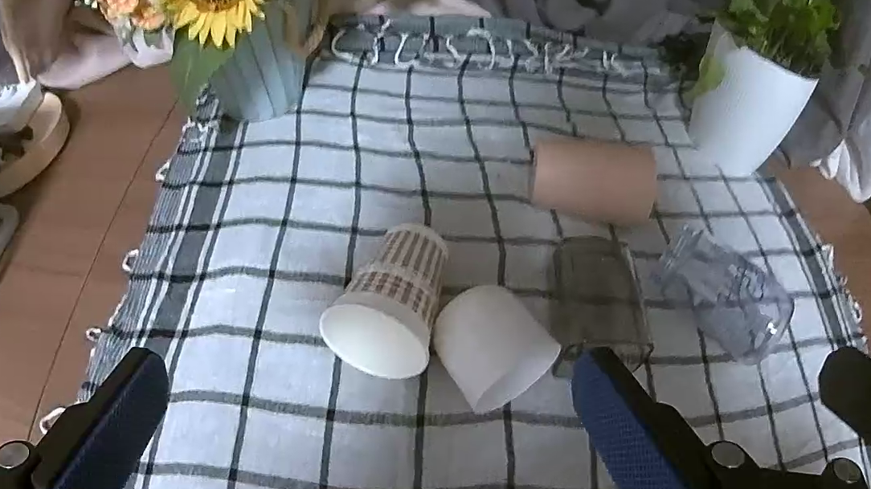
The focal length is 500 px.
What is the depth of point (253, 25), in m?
0.420
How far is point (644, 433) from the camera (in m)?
0.076
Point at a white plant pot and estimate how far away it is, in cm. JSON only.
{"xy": [738, 124], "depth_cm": 42.6}
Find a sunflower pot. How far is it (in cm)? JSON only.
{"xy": [256, 84], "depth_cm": 48.7}
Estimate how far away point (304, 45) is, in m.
0.475
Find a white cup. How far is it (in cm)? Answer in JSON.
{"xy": [488, 341], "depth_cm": 28.4}
